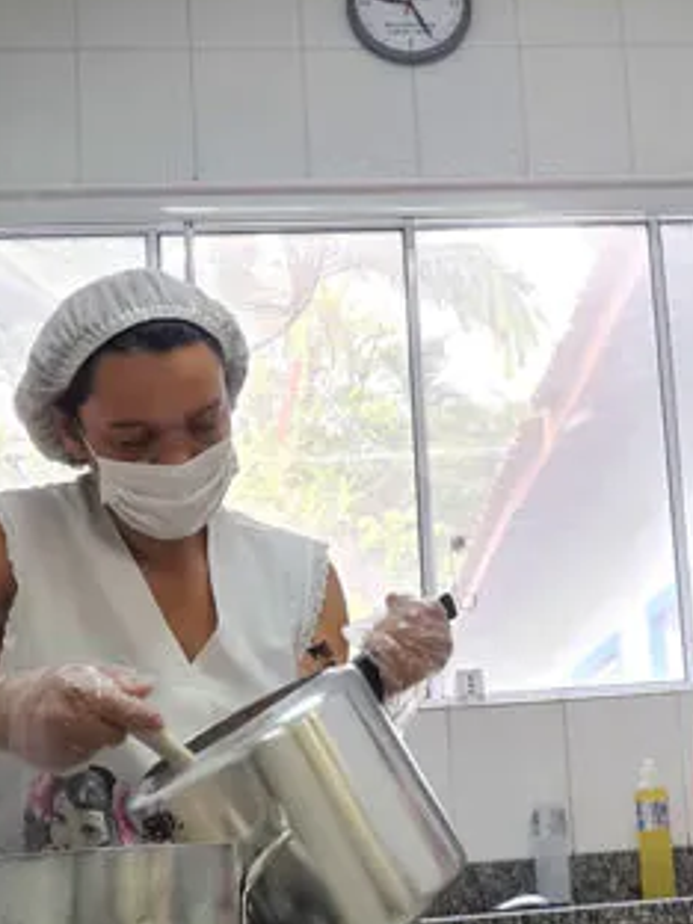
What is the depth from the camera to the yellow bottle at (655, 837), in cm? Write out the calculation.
Opposite edges: (648, 759), (658, 899)
True size across the view ≈ 26.6 cm
Size in pixels = √((658 - 648)² + (899 - 759)²) = 140 px
Focal length ≈ 1680 px
Distance = focal length × true size / size in pixels = 1680 × 26.6 / 140 = 319.2 cm
